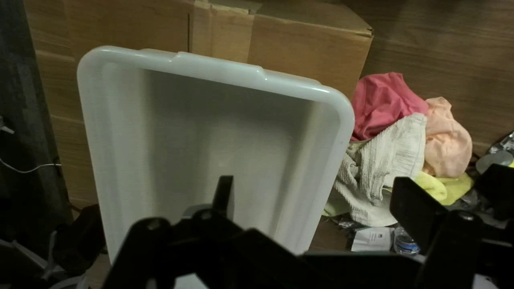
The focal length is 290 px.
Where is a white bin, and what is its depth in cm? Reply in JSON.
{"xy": [223, 72], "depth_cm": 26.4}
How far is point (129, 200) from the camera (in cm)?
36.8
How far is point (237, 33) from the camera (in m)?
0.343
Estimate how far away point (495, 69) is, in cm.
57.2
